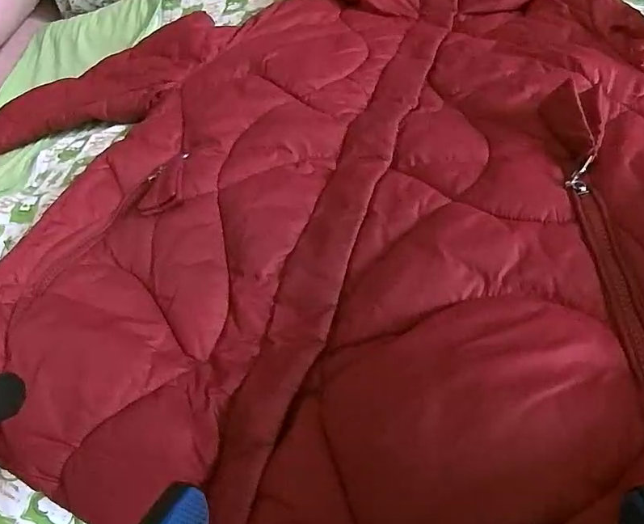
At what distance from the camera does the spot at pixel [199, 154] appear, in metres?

0.351 metres

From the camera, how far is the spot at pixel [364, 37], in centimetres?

42.6 centimetres

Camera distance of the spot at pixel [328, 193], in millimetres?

289 millimetres

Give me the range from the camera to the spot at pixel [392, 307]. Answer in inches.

8.4 inches

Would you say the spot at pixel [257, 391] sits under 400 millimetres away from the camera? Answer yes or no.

yes

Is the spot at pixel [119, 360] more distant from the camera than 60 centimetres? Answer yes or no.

no

